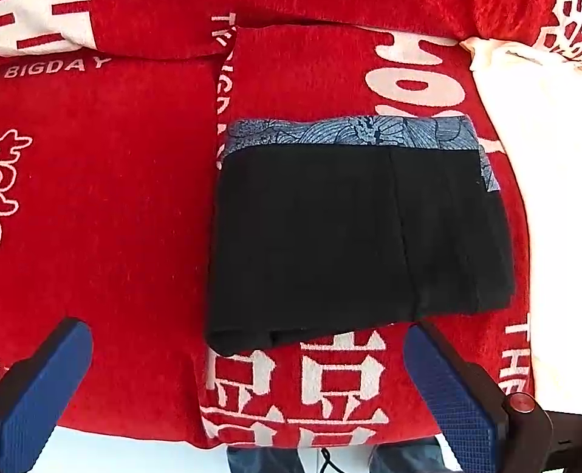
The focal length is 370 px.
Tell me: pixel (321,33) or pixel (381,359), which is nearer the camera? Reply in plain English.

That would be pixel (381,359).

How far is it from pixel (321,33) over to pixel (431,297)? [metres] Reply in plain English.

Around 0.355 m.

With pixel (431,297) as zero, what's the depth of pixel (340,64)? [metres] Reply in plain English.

By about 0.142 m.

